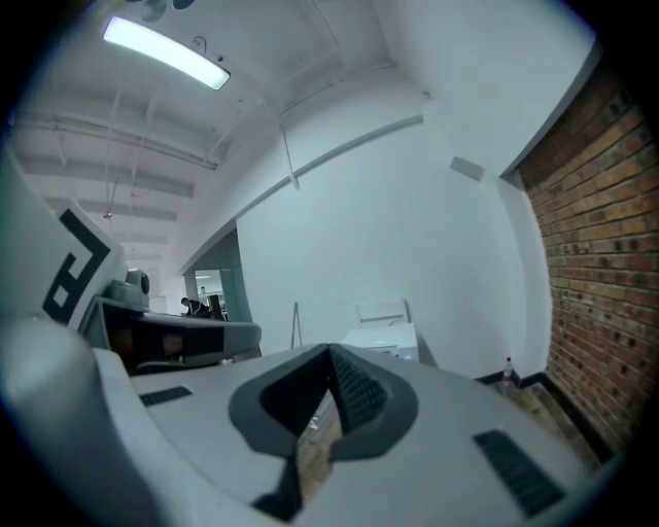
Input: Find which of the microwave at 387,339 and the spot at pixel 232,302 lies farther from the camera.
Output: The spot at pixel 232,302.
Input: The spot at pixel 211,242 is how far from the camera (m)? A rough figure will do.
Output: ~2.13 m.
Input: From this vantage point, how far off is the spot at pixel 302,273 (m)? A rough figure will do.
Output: ~1.33 m.
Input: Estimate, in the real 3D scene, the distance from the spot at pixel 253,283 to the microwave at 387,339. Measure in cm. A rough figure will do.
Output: ~145 cm.
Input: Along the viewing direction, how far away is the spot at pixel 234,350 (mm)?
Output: ~99 mm.
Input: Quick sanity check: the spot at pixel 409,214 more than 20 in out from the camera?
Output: Yes.
